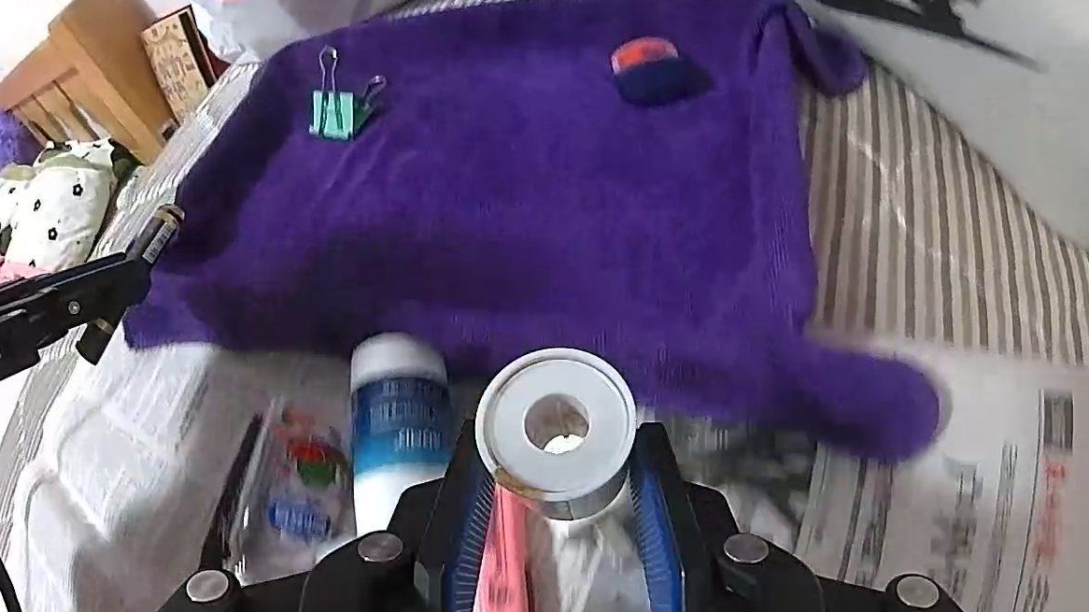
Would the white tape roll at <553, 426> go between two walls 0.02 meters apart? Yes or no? No.
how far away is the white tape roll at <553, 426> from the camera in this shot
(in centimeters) From the viewpoint of this photo, the white tape roll at <553, 426> is 11.4 centimeters away.
